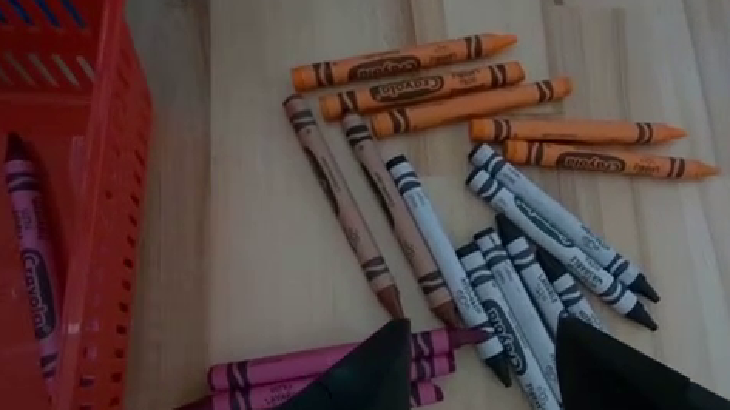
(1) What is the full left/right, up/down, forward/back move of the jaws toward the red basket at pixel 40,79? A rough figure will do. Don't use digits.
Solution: left: fourteen centimetres, then up: five centimetres, then forward: eight centimetres
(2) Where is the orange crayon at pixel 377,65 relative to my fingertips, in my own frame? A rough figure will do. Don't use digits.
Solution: left: three centimetres, then up: six centimetres, then forward: eleven centimetres
